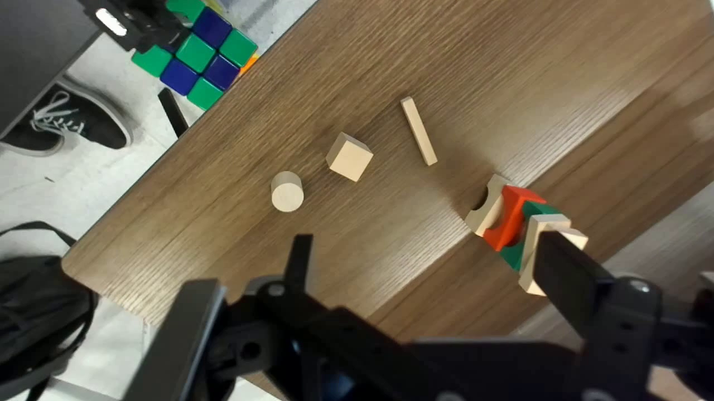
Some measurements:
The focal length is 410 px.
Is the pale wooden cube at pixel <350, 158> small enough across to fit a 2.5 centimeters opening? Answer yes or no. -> No.
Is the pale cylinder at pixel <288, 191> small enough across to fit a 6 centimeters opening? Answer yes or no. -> Yes.
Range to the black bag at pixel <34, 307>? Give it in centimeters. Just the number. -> 96.4
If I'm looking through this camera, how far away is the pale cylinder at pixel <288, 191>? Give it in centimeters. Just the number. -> 36.8
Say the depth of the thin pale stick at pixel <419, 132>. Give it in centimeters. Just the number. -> 38.8
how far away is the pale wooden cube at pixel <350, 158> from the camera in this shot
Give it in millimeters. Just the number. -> 368
